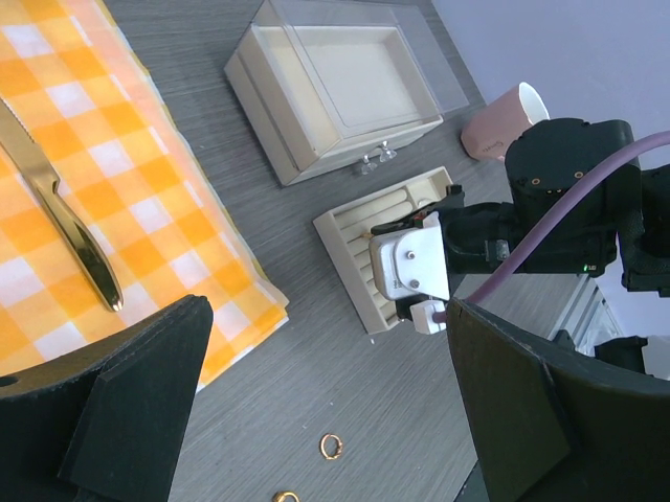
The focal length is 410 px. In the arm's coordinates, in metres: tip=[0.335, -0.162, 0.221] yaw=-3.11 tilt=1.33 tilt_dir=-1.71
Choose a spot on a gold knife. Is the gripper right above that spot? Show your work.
Gold knife: at (26, 154)
Spot straight below the gripper: (172, 367)
Offset right in the picture ≈ -0.122 m
Offset up in the picture ≈ 0.134 m
Picture right, in the arm's axes = (cos(yaw), sin(yaw)) = (cos(-3.11), sin(-3.11)) = (-1.000, -0.032)
Picture up, in the arm's axes = (-sin(yaw), cos(yaw)) = (0.032, -1.000)
Move = offset right × picture right + offset up × picture up = -0.122 × (-1.000, -0.032) + 0.134 × (0.032, -1.000) = (0.126, -0.130) m
Goal = tip + move = (0.335, -0.162) + (0.126, -0.130) = (0.461, -0.292) m
Distance to move = √(0.126² + (-0.130)²) = 0.181 m
Lined up (within 0.02 m)? 0.181 ≥ 0.02, so no
